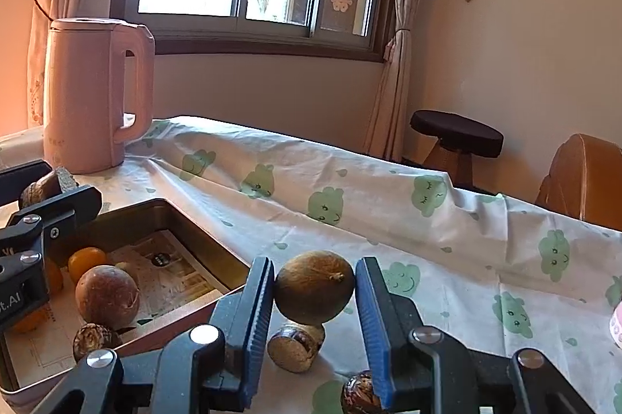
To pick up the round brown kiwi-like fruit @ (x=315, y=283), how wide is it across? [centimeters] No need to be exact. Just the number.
3
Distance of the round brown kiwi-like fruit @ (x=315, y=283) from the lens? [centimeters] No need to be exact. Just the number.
11
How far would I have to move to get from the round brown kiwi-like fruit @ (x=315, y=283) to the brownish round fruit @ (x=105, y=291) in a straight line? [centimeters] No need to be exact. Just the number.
17
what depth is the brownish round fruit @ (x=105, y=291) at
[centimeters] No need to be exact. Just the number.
20
